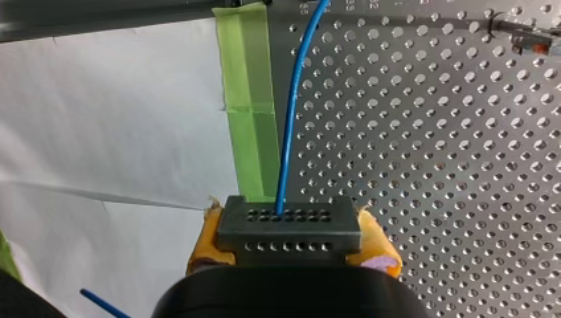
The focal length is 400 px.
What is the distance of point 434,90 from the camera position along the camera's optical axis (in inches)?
13.83

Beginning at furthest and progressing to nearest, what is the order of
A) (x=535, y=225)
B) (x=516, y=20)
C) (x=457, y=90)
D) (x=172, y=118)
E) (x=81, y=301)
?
(x=81, y=301) > (x=172, y=118) > (x=535, y=225) > (x=457, y=90) > (x=516, y=20)

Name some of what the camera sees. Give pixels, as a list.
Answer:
- blue cable [291,133]

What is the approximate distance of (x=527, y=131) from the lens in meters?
0.347

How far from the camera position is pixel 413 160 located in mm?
376

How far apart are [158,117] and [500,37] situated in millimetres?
331

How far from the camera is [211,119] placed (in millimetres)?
412

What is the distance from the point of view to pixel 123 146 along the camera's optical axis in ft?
1.505

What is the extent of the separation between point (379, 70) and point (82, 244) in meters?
0.443

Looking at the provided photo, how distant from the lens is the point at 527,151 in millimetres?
349

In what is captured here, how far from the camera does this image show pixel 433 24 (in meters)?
0.330

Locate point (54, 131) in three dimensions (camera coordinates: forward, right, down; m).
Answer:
(0.479, -0.272, -0.046)

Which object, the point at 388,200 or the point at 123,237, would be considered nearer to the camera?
the point at 388,200

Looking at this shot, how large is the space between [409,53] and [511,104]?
9.5 cm

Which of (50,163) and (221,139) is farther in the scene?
(50,163)

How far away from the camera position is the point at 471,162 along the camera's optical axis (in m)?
0.363

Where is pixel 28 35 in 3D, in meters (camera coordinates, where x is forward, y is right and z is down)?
(0.435, -0.277, -0.147)

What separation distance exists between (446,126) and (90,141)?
38.9cm
